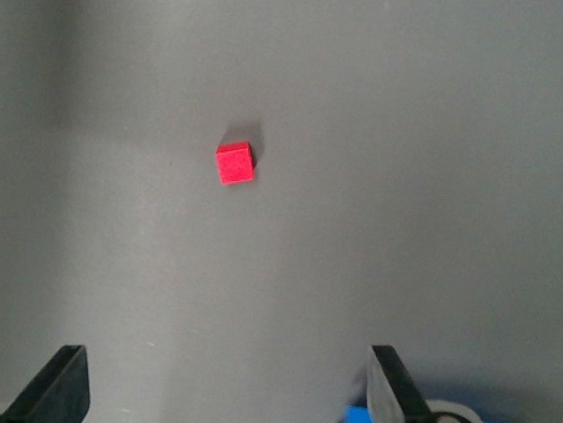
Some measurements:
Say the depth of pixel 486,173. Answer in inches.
I'd say 22.4 inches.

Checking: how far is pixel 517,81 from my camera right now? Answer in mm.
Maybe 532 millimeters.

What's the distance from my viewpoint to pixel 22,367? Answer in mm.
It's about 641 millimeters away.

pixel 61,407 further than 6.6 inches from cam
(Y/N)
N

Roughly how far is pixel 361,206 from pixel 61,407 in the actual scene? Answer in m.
About 0.479 meters, straight-line.

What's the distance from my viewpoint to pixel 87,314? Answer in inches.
That's 24.2 inches.

